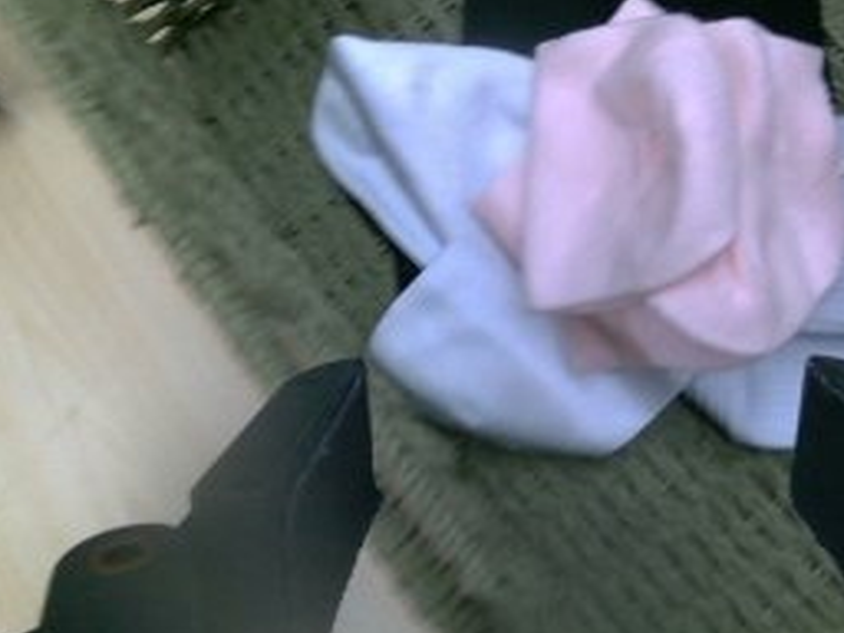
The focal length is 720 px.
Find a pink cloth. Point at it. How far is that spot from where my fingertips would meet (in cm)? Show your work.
Where the fingertips would meet: at (576, 403), depth ≈ 11.2 cm
Pink cloth: at (664, 212), depth ≈ 18.7 cm
Ahead = object depth - fingertip depth = 18.7 - 11.2 = 7.5 cm
Right of the fingertips ≈ 2.9 cm
Down from the fingertips ≈ -4.5 cm
Total distance = sqrt(ahead^2 + right^2 + down^2) = sqrt(7.5^2 + 2.9^2 + (-4.5)^2) = 9.2 cm
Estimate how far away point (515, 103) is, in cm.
22.3
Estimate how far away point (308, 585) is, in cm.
7.5
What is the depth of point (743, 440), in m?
0.218
